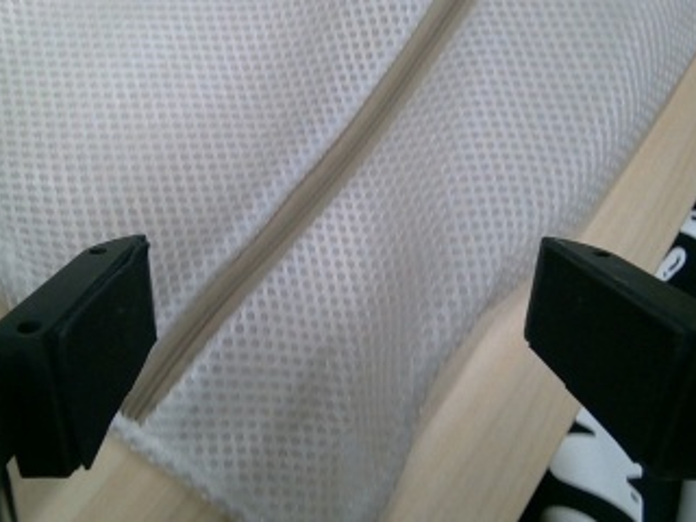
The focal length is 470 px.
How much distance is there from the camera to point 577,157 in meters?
0.184

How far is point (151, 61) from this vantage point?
0.158 metres

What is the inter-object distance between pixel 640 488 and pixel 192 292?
0.546 ft

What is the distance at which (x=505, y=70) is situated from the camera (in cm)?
18.1

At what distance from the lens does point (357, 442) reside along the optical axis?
0.148m

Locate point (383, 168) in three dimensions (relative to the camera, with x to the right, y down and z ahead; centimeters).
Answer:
(1.2, -3.2, 16.4)

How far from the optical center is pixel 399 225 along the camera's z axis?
0.164m

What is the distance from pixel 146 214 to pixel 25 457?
94mm

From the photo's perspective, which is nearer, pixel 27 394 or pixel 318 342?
pixel 27 394

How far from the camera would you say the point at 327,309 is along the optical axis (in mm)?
152

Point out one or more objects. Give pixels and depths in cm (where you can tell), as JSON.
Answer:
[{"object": "beige zipper", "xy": [327, 185], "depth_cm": 15.9}, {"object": "mesh", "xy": [175, 131]}]

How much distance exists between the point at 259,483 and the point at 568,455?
0.348 feet

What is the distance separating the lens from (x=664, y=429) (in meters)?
0.075

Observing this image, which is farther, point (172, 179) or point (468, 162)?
point (468, 162)

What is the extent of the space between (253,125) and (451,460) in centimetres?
12.7

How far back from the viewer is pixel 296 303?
149mm

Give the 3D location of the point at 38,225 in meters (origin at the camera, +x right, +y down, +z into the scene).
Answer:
(-0.099, -0.012, 0.143)

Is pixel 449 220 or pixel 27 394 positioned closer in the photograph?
pixel 27 394
